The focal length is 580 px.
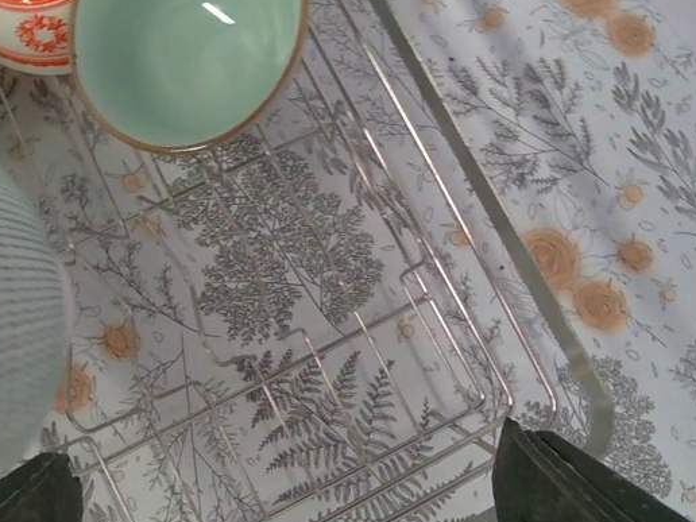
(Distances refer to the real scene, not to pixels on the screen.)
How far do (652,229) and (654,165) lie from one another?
41 mm

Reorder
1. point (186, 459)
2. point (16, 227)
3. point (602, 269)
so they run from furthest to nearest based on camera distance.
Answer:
point (602, 269) > point (186, 459) > point (16, 227)

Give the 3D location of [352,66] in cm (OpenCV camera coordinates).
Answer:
(0.2, -11.9, 36.1)

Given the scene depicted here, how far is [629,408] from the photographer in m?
0.352

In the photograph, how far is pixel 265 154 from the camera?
1.125ft

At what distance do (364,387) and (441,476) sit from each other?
0.065 meters

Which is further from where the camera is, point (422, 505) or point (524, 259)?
point (524, 259)

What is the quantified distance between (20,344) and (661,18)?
0.427 metres

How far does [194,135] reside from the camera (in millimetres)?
265

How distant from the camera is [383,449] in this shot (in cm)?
32.5

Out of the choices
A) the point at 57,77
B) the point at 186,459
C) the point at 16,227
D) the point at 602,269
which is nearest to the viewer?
the point at 16,227

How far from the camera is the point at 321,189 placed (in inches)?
13.58

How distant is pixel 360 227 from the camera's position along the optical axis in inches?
13.58

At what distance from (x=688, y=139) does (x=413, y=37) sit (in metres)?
0.181

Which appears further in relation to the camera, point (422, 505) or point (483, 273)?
point (483, 273)

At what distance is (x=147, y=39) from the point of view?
0.950 ft

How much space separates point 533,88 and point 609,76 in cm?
5.0

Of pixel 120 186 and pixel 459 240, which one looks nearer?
pixel 120 186

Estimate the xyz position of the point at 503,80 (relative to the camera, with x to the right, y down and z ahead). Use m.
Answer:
(0.094, -0.111, 0.375)

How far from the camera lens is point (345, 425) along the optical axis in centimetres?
32.4

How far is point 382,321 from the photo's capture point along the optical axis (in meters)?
0.337

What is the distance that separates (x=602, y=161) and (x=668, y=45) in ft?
0.301

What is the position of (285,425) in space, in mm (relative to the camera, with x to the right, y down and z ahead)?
(-35, 92, 318)
